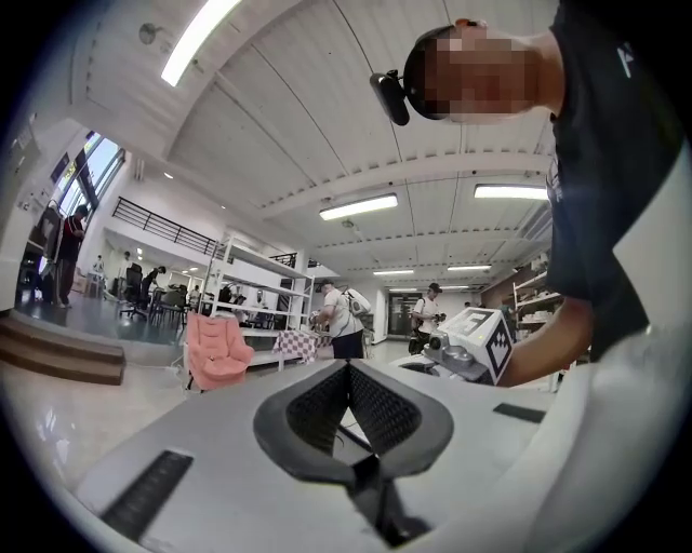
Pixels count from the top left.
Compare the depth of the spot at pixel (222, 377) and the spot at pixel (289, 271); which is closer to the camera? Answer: the spot at pixel (222, 377)
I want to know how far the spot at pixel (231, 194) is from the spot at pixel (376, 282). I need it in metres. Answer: roughly 5.36 m
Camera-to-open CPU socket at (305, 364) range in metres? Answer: I'd need a view that shows the open CPU socket, and this one doesn't.
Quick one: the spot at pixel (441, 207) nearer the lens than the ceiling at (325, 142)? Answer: no
